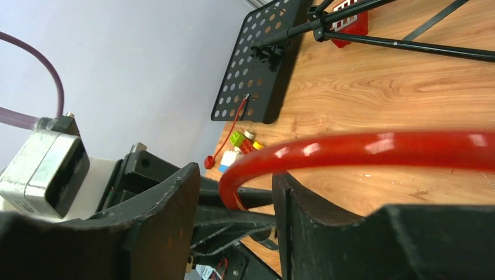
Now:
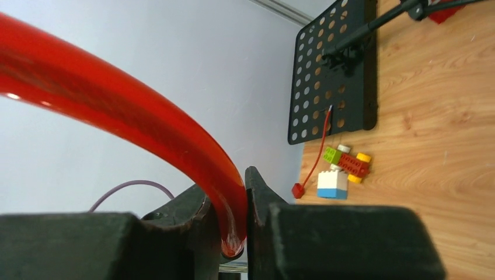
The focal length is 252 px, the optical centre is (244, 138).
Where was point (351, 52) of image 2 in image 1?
[277, 49]
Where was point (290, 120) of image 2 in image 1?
[218, 98]
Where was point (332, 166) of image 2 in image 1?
[235, 148]
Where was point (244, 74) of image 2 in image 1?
[184, 43]
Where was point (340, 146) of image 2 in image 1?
[245, 132]
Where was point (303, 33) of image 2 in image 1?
[251, 17]
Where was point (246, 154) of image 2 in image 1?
[170, 120]
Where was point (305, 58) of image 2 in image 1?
[245, 42]
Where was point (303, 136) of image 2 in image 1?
[223, 115]
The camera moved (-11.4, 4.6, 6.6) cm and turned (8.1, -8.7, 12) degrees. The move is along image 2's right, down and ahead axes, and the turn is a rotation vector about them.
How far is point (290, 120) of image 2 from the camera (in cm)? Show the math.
Same point in image 1: (218, 98)
Lens distortion: small
Without the rotation = (218, 98) rotated by (-8.1, 8.7, -12) degrees = (252, 136)
Parallax in x = 252 - 290 = -38 px
Pixels from centre = 252 - 244 = 8 px
Depth = (focal length · move right - pixels from centre · move ahead) / parallax = (252 · (-11.4) - 8 · 6.6) / (-38) = (-2872.8 - 52.8) / (-38) = -2925.6 / (-38) = 77.0 cm
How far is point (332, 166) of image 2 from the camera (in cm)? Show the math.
Same point in image 1: (235, 148)
Lens distortion: small
Without the rotation = (235, 148) rotated by (-8.1, 8.7, -12) degrees = (279, 182)
Parallax in x = 279 - 332 = -53 px
Pixels from centre = 279 - 244 = 35 px
Depth = (focal length · move right - pixels from centre · move ahead) / parallax = (252 · (-11.4) - 35 · 6.6) / (-53) = (-2872.8 - 231) / (-53) = -3103.8 / (-53) = 58.6 cm
